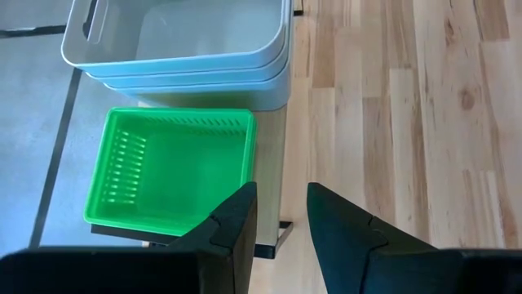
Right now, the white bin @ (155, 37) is 29cm from the gripper tips.
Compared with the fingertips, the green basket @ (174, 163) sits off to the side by 11cm left.
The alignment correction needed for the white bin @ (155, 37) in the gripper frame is 14cm left and 7cm up.
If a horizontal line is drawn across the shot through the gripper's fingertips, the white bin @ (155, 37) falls above it.
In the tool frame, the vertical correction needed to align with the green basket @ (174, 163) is 7cm down.
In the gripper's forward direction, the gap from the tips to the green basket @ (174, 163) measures 19cm.
